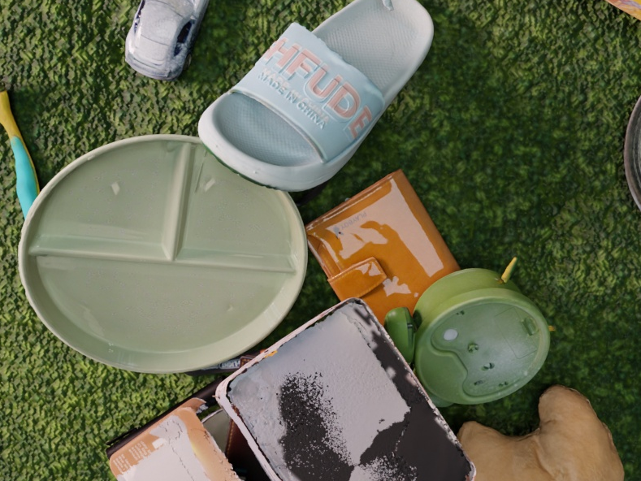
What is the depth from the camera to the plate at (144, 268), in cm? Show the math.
Opposite edges: (19, 253), (306, 253)
Physical size parallel to the image plane ≈ 24.2 cm
Size in pixels = 306 - 19 = 287 px
Focal length ≈ 750 px
Depth = focal length × physical size / size in pixels = 750 × 24.2 / 287 = 63.2 cm
